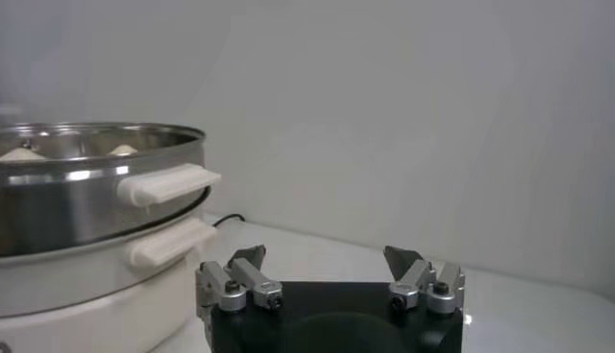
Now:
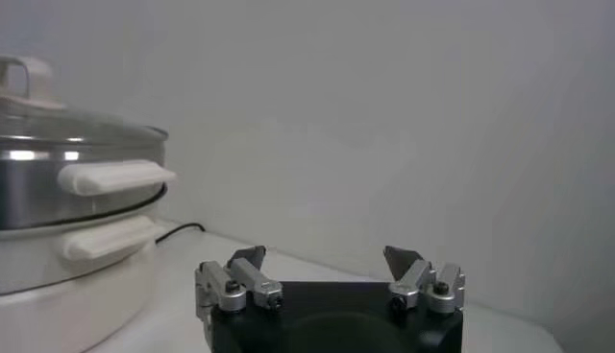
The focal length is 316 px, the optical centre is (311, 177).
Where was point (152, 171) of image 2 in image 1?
[198, 175]
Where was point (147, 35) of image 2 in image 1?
[166, 31]
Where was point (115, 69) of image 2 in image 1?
[140, 69]
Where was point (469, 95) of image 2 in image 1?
[511, 56]
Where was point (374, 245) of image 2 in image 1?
[416, 221]
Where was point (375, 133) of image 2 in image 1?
[409, 108]
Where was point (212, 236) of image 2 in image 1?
[251, 225]
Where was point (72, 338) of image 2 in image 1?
[146, 335]
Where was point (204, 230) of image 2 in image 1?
[244, 220]
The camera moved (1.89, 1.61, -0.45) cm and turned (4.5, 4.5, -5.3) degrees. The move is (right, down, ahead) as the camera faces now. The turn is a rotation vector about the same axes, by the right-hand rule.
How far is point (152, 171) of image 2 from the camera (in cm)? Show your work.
Match in image 1: (198, 175)
Lens distortion: small
Corrected for the turn = (198, 175) rotated by (-4.5, -4.5, 5.3) degrees = (169, 188)
Disparity in x = 169 - 152 = 17 px
Pixels from centre = 169 - 311 = -142 px
Depth = (focal length * move right - pixels from centre * move ahead) / disparity = (316 * 1.89 - (-142) * (-0.45)) / 17 = (597.24 - 63.9) / 17 = 533.34 / 17 = 31.4 cm
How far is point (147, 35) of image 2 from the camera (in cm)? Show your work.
Match in image 1: (166, 31)
Lens distortion: small
Corrected for the turn = (166, 31) rotated by (-4.5, -4.5, 5.3) degrees = (154, 41)
Disparity in x = 154 - 147 = 7 px, too small to triangulate
Estimated depth: about 66.1 cm
